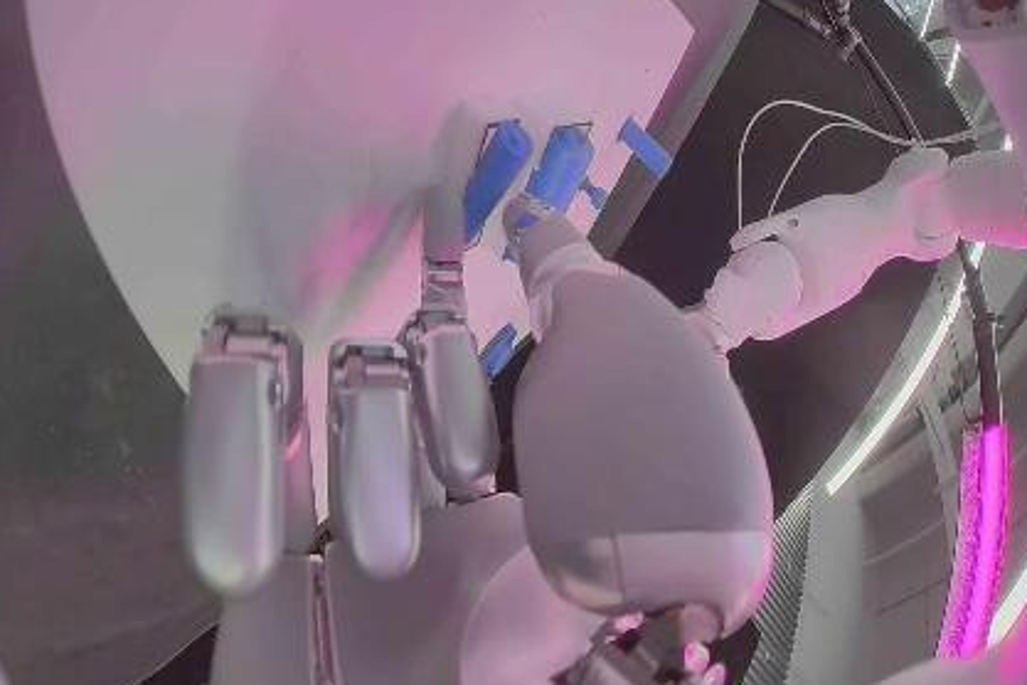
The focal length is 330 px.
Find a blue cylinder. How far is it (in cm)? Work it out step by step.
Position in the image: (567, 158)
Edges: (543, 158), (585, 178)
Size in the image = √((585 − 543)² + (178 − 158)²) = 47 px
Actual size ≈ 2.3 cm
Depth = focal length × actual size ÷ size in the image = 330 × 2.3 ÷ 47 = 16.1 cm
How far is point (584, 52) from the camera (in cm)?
14.9
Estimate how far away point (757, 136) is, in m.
0.540
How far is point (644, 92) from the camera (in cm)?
24.6
